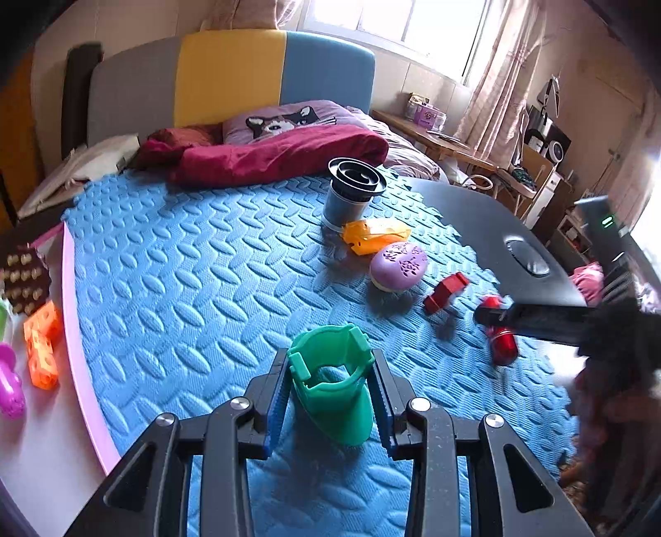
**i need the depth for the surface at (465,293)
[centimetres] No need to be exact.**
Around 25 cm.

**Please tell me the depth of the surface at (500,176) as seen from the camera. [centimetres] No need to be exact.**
Around 133 cm.

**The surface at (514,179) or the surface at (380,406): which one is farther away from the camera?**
The surface at (514,179).

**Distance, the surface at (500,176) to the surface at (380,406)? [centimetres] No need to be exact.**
Around 190 cm.

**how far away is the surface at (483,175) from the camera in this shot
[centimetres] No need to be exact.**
Around 105 cm.

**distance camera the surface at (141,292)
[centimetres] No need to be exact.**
Around 16 cm.

